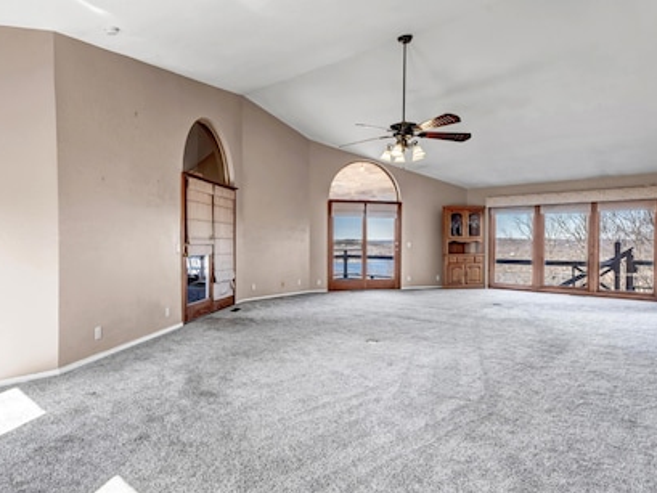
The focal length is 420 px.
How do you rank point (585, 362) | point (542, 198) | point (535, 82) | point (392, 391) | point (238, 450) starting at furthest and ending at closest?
1. point (542, 198)
2. point (535, 82)
3. point (585, 362)
4. point (392, 391)
5. point (238, 450)

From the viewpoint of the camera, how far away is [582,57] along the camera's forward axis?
5.24m

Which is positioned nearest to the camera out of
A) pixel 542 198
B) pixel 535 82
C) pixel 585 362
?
pixel 585 362

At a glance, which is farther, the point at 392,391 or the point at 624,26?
the point at 624,26

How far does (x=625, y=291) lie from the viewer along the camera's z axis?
9410 millimetres

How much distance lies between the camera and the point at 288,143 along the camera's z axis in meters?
8.31

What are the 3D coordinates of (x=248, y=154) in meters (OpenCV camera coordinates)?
(-1.43, -1.57, 7.18)

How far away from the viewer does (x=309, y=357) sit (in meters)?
4.14

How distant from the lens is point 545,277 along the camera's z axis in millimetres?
10249

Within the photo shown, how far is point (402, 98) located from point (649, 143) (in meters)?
4.35

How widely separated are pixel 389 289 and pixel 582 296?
4036mm

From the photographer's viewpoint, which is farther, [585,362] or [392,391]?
[585,362]

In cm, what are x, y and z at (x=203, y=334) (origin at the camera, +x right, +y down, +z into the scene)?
(-155, 108, 496)

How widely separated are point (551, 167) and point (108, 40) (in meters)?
8.35

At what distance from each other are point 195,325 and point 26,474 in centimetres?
350

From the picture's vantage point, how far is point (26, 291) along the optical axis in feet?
10.8

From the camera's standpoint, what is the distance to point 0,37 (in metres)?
3.18

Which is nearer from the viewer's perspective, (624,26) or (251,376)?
(251,376)

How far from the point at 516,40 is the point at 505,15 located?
0.52 metres

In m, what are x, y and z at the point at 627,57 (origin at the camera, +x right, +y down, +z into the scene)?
(3.34, -2.14, 5.17)

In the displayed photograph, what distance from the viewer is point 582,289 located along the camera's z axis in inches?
385

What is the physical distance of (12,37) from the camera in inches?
128

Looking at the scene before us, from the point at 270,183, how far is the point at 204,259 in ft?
7.19
